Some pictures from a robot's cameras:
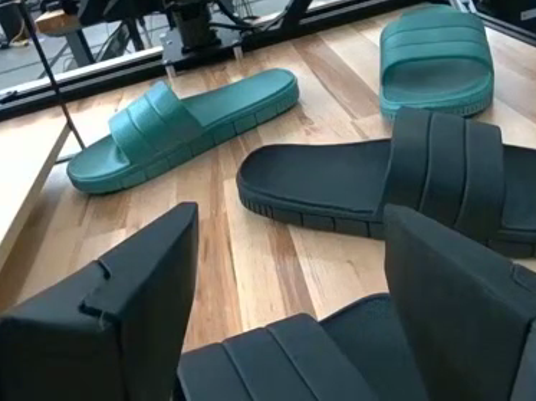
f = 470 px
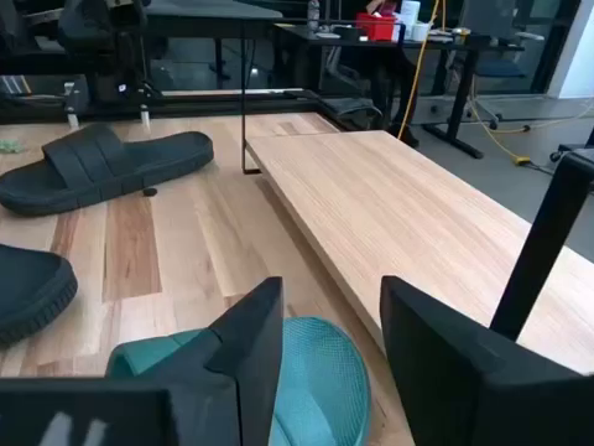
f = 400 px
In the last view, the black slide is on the left.
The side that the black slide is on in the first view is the right.
